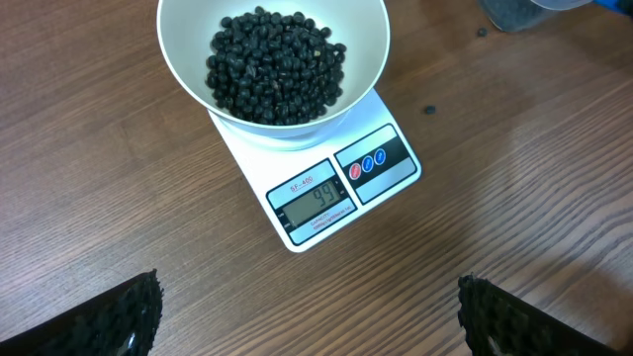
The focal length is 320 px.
Determine the axial distance between the fingertips and the scale located at column 323, row 174.
(1) 7.8 inches
(2) 15.0 inches
-> (1)
How big is the gap between the gripper tips and the bowl located at column 357, row 19?
(1) 9.8 inches
(2) 1.5 inches
(3) 2.8 inches
(4) 5.3 inches
-> (1)
